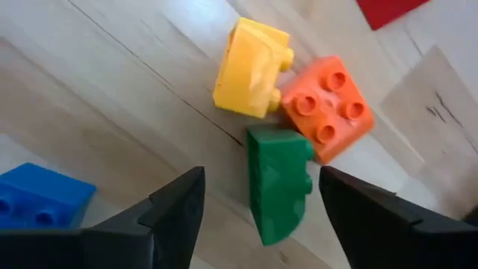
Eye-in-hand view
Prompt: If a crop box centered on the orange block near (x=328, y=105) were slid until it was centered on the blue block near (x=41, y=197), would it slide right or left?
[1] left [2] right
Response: 1

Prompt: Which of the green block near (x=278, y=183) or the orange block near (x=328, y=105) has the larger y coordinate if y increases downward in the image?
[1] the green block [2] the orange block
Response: 1

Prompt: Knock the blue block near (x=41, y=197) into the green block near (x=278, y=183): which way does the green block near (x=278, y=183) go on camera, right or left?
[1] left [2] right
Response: 2

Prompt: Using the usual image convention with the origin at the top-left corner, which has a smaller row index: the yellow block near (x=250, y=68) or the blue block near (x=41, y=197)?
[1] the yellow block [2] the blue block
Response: 1

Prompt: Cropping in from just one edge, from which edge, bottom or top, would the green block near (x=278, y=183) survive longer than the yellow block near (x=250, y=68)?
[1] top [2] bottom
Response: 1

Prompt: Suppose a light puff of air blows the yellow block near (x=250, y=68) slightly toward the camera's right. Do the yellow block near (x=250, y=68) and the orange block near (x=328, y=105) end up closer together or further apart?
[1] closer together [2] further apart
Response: 1

